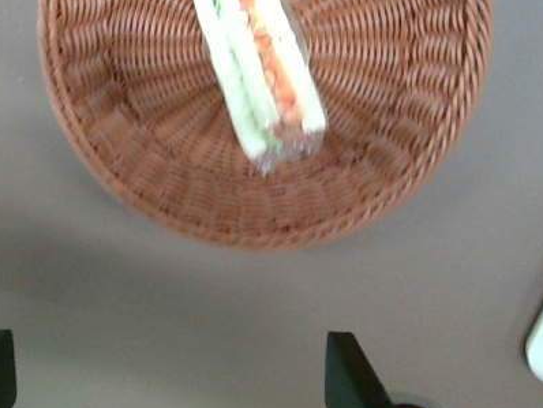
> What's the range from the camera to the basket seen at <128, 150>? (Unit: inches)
15.4 inches
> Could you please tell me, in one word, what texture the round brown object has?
Woven
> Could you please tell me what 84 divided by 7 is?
84 divided by 7 is 12.
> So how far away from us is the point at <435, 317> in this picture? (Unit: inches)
19.3 inches
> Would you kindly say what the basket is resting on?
The basket is resting on a plain grey surface.
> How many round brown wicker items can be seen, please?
There is one round brown wicker item.
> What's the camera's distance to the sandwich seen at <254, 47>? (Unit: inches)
12.0 inches
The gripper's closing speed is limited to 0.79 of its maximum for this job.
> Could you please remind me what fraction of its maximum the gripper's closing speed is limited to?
The gripper's closing speed is limited to 0.79 of its maximum.
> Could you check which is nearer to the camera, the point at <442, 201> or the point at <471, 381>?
the point at <442, 201>
